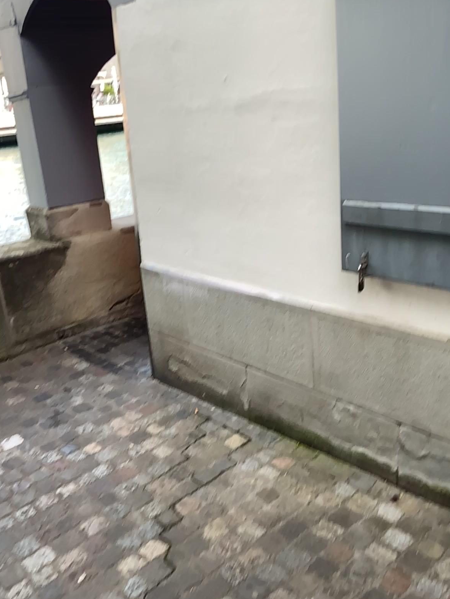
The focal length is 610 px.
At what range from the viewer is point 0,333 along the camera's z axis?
403 centimetres

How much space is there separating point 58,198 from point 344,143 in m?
2.65

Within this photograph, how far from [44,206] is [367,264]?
9.08 ft

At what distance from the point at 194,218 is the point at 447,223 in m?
1.39

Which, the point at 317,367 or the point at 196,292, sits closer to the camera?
the point at 317,367

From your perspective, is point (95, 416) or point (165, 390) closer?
point (95, 416)

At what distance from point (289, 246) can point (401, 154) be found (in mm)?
699

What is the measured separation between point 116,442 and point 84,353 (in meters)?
1.24

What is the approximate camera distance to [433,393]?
2.19 m

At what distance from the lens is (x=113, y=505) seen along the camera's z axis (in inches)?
96.5

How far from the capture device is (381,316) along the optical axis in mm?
2282

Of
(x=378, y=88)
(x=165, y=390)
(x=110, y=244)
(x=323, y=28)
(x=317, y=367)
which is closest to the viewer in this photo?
(x=378, y=88)

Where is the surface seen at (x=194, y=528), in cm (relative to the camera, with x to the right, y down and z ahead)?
(-12, 86, 227)

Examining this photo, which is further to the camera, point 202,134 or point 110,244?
point 110,244

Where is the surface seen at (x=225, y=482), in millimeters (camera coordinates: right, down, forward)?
(3, 761, 2518)

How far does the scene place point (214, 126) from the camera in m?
2.73

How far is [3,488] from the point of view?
8.73ft

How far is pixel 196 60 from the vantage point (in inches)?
106

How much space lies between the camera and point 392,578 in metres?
1.93

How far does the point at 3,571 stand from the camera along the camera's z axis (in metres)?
2.16

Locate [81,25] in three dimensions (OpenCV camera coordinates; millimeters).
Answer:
(-930, -1779, 3992)

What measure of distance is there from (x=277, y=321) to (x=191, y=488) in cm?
81

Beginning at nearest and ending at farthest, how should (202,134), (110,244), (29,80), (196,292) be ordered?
(202,134) → (196,292) → (29,80) → (110,244)
